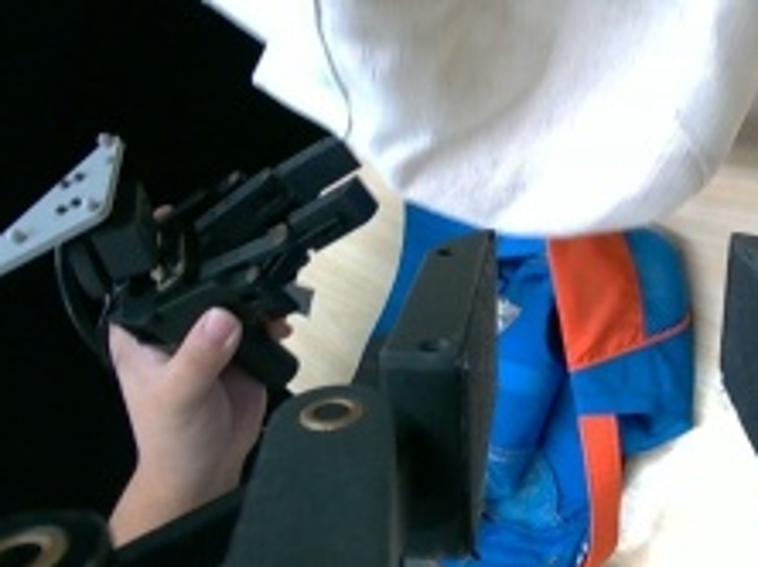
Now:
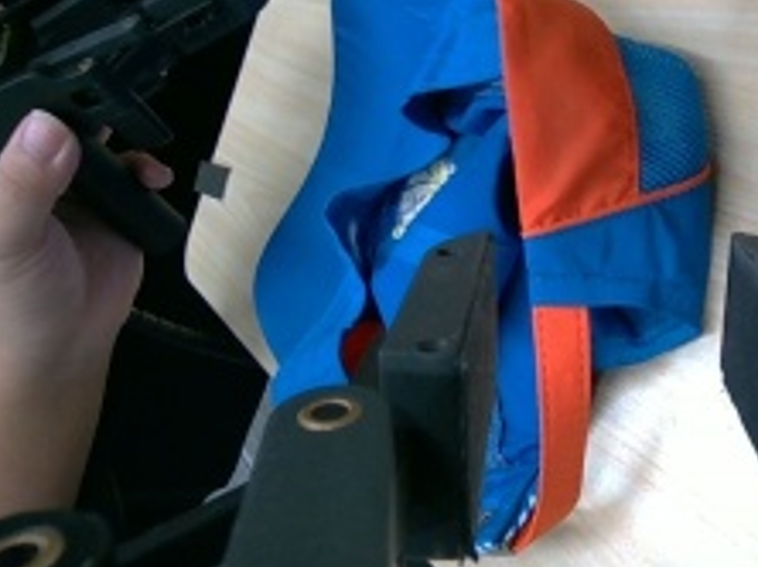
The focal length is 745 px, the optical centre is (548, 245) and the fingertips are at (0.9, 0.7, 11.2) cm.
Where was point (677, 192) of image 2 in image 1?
[669, 336]
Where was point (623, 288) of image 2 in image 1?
[638, 401]
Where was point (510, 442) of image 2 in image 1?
[565, 506]
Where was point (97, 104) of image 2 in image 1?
[256, 299]
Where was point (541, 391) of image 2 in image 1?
[587, 471]
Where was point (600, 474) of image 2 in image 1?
[631, 526]
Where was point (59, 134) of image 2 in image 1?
[230, 324]
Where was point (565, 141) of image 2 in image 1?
[593, 305]
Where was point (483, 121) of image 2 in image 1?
[530, 277]
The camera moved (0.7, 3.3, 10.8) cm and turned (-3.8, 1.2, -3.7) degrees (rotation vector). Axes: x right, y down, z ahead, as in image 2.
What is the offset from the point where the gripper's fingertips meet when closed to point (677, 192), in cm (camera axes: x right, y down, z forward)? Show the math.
Match in image 1: (669, 336)
Lens distortion: small
Corrected for the turn = (669, 336) rotated by (3.8, -1.2, 3.7) degrees = (648, 293)
Disparity in y = 293 - 192 = 101 px
Pixels from centre = 293 - 245 = 48 px
Depth = (focal length · move down - pixels from centre · move ahead) / disparity = (745 · 3.3 - 48 · 10.8) / 101 = (2458.5 - 518.4) / 101 = 1940.1 / 101 = 19.2 cm
Right of the camera = (x - centre x) · depth / focal length = (677 - 548) · 19.2 / 745 = 3.3 cm
Down from the camera = (y - centre y) · depth / focal length = (192 - 245) · 19.2 / 745 = -1.4 cm
Offset = (right, down, depth) - fingertips = (3.3, -1.4, 19.2) - (0.9, 0.7, 11.2) = (2.4, -2.1, 8.0) cm
Between the fingers? no
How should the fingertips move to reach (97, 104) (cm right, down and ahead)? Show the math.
Match in image 1: (256, 299)
Lens distortion: small
Corrected for the turn = (256, 299) rotated by (3.8, -1.2, 3.7) degrees = (237, 230)
Disparity in x = 237 - 97 = 140 px
Pixels from centre = 237 - 548 = -311 px
Depth = (focal length · move right - pixels from centre · move ahead) / disparity = (745 · 0.7 - (-311) · 10.8) / 140 = (521.5 - (-3358.8)) / 140 = 3880.3 / 140 = 27.7 cm
Right of the camera = (x - centre x) · depth / focal length = (97 - 548) · 27.7 / 745 = -16.8 cm
Down from the camera = (y - centre y) · depth / focal length = (104 - 245) · 27.7 / 745 = -5.2 cm
Offset = (right, down, depth) - fingertips = (-16.8, -5.2, 27.7) - (0.9, 0.7, 11.2) = (-17.7, -5.9, 16.5) cm
Between the fingers? no
